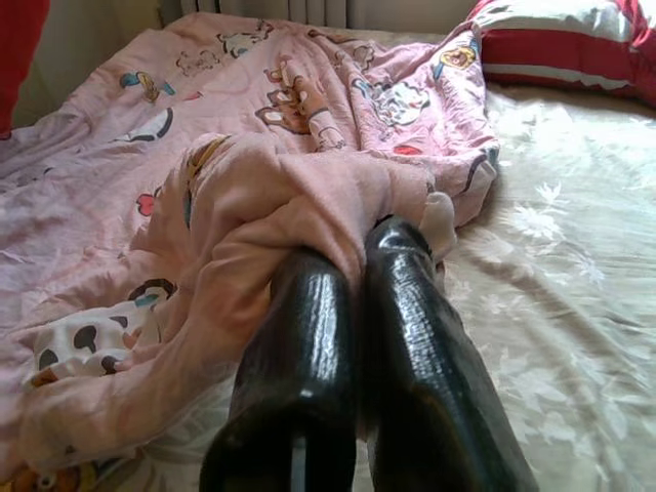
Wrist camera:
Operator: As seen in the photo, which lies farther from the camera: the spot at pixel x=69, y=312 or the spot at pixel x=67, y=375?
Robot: spot at pixel x=69, y=312
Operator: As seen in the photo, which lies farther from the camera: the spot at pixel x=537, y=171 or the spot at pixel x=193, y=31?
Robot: spot at pixel x=193, y=31
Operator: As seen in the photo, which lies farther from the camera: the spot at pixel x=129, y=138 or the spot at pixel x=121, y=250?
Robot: spot at pixel x=129, y=138
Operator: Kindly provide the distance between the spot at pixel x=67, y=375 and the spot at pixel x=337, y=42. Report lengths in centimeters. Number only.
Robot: 104.6
